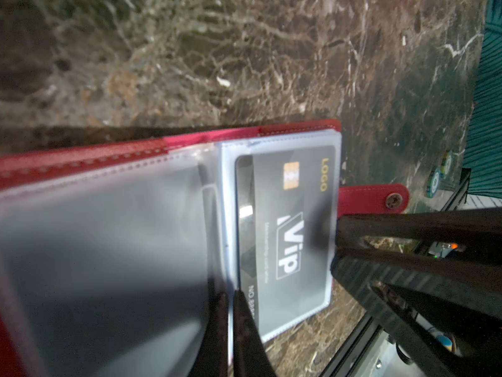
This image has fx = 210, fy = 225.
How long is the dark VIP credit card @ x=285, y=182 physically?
8.4 centimeters
